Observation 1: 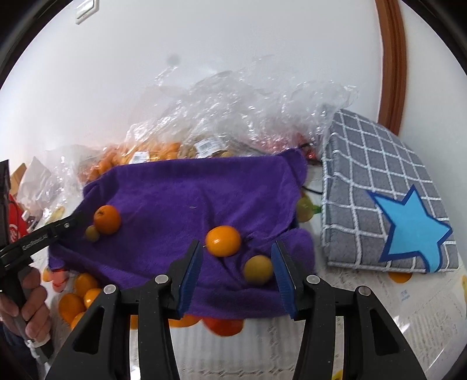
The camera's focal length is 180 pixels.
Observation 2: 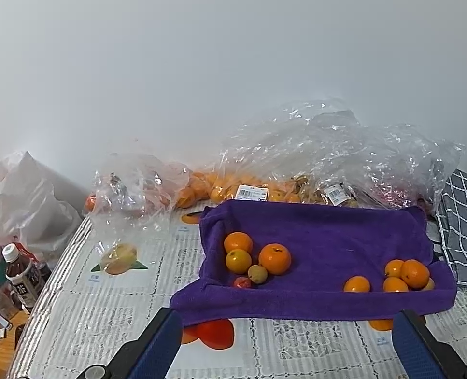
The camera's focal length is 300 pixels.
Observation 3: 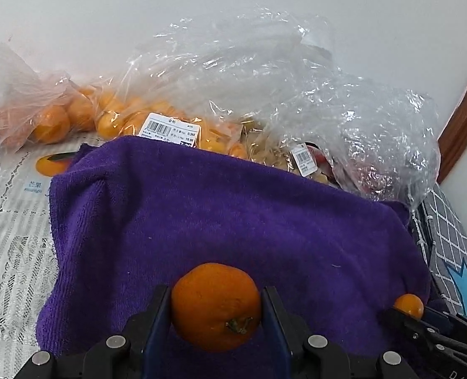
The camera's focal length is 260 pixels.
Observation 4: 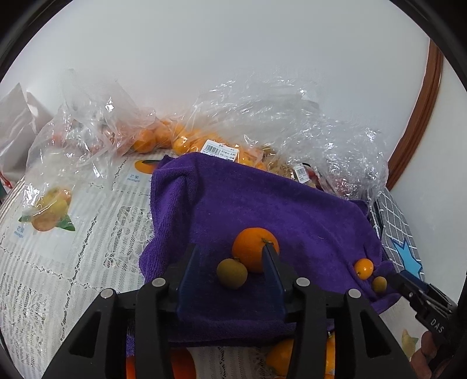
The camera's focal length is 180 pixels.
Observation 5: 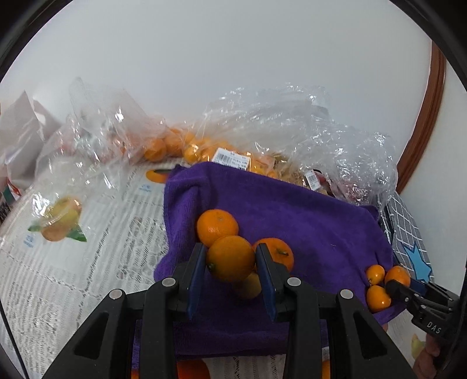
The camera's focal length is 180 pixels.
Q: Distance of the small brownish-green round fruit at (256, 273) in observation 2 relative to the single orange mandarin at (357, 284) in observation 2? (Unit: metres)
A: 0.127m
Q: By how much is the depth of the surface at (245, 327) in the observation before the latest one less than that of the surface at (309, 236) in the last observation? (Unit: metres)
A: 0.133m
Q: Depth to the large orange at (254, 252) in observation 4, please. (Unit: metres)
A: 0.142m
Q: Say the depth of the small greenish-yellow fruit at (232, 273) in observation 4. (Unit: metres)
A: 0.133m
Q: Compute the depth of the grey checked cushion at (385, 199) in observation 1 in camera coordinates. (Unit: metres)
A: 0.185m
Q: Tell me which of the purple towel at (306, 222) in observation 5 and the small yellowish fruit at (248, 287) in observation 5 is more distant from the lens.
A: the purple towel
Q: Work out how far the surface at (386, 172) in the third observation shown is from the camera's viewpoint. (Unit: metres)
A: 0.321m
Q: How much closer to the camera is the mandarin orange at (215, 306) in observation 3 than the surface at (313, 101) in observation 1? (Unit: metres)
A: 0.129m
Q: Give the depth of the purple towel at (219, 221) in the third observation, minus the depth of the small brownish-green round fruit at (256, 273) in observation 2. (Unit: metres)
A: -0.155m
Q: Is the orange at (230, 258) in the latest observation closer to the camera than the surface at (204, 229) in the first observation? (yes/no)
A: yes
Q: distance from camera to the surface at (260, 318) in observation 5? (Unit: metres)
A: 0.124m
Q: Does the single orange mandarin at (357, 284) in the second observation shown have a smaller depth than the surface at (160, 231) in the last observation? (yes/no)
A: no
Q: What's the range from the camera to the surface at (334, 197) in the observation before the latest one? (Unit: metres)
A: 0.283m
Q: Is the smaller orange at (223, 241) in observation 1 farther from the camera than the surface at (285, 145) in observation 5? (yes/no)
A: no
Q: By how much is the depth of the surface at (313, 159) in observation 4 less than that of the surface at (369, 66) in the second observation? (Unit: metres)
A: 0.211m
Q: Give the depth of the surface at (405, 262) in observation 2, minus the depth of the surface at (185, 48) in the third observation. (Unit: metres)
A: 0.059m
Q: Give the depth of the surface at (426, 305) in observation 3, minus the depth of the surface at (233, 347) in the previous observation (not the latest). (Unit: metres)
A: 0.089m
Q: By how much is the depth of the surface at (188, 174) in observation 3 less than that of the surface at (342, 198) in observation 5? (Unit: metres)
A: 0.094m
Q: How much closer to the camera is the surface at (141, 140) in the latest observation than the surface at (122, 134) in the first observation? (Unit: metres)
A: 0.181m
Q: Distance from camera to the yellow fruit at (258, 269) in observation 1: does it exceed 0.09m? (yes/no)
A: yes
